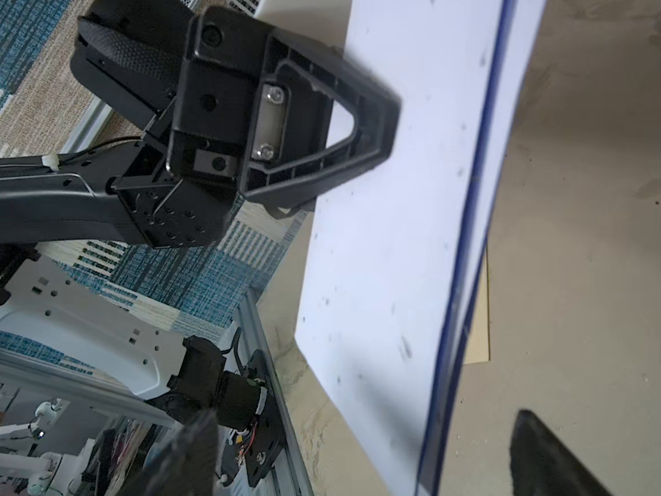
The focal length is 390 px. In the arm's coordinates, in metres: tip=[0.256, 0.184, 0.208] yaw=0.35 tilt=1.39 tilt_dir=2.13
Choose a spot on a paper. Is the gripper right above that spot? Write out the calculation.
Paper: at (448, 12)
Going straight down, the gripper lands at: (384, 437)
Offset right in the image ≈ 0.067 m
Offset up in the image ≈ 0.062 m
Image right, in the arm's axes = (cos(yaw), sin(yaw)) = (cos(0.35), sin(0.35)) = (0.939, 0.343)
Image up, in the arm's axes = (-sin(yaw), cos(yaw)) = (-0.343, 0.939)
Move = offset right · image right + offset up · image up = 0.067 · (0.939, 0.343) + 0.062 · (-0.343, 0.939) = (0.042, 0.081) m
Target = tip + move = (0.256, 0.184) + (0.042, 0.081) = (0.298, 0.265) m
Distance to move = √(0.042² + 0.081²) = 0.091 m
Lined up (within 0.02 m)? 0.091 ≥ 0.02, so no
